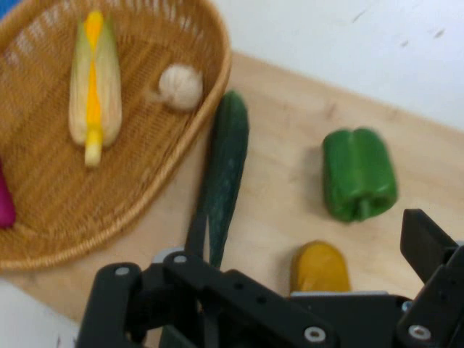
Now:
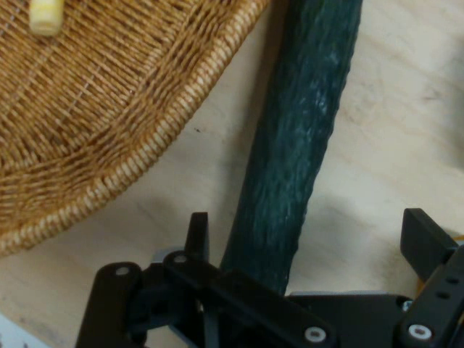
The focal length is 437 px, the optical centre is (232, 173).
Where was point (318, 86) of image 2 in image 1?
[224, 175]
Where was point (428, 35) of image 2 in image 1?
[289, 149]
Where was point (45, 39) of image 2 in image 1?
[91, 169]
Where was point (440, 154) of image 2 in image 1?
[300, 207]
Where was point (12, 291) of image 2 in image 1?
[70, 302]
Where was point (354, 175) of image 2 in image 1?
[256, 222]
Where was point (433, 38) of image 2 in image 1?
[292, 150]
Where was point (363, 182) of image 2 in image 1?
[260, 225]
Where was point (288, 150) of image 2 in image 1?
[211, 206]
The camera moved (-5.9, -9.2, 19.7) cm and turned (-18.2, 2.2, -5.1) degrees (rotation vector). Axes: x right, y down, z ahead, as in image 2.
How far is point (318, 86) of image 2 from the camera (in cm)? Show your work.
Same point in image 1: (224, 175)
Lens distortion: small
Without the rotation = (224, 175) rotated by (18.2, -2.2, 5.1) degrees = (213, 30)
Parallax in x = 213 − 318 = -105 px
Pixels from centre = 213 − 232 = -19 px
Depth = (focal length × move right − pixels from centre × move ahead) ÷ parallax = (437 × (-5.9) − (-19) × 19.7) ÷ (-105) = (-2578.3 − (-374.3)) ÷ (-105) = -2204 ÷ (-105) = 21.0 cm
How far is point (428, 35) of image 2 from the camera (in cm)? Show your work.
Same point in image 1: (289, 149)
Lens distortion: small
Without the rotation = (289, 149) rotated by (18.2, -2.2, 5.1) degrees = (284, 8)
Parallax in x = 284 − 428 = -144 px
Pixels from centre = 284 − 232 = 52 px
Depth = (focal length × move right − pixels from centre × move ahead) ÷ parallax = (437 × (-5.9) − 52 × 19.7) ÷ (-144) = (-2578.3 − 1024.4) ÷ (-144) = -3602.7 ÷ (-144) = 25.0 cm
